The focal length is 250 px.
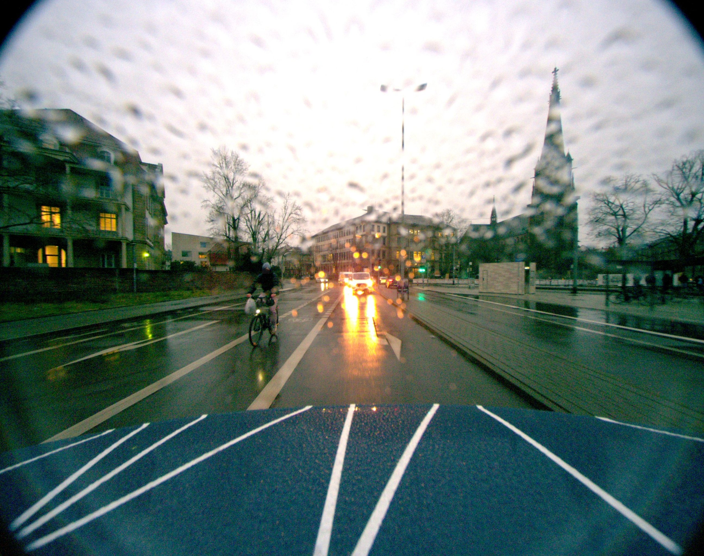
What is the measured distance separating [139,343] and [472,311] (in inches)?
485

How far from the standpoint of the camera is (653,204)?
3977 cm

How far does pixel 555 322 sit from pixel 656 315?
6.08 meters

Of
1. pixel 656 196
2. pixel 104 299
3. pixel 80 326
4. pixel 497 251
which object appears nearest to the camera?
pixel 80 326

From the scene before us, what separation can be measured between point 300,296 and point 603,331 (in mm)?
18804

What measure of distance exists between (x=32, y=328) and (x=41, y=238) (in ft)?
108

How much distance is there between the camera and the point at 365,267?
72313 mm

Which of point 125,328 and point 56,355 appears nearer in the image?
point 56,355

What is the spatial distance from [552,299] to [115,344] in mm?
24153

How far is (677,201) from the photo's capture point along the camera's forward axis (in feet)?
130

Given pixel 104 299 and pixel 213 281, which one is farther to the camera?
pixel 213 281

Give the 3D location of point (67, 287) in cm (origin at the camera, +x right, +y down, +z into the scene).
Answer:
(-2428, 58, 2100)

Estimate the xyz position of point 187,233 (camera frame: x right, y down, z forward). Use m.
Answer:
(-53.12, -14.98, 79.26)

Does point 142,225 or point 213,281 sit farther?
point 142,225

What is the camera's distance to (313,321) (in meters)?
9.40

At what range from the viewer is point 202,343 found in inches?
263

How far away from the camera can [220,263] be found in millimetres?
64090

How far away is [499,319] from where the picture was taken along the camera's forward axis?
2191 cm

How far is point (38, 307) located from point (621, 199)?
76.0m

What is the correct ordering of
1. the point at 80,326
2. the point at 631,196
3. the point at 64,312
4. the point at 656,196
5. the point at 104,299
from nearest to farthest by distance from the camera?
the point at 80,326 < the point at 64,312 < the point at 104,299 < the point at 656,196 < the point at 631,196

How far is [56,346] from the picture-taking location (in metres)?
6.61

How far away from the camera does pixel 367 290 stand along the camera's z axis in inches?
898

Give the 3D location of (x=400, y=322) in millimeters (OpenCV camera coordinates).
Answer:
(1669, 1484, 8812)
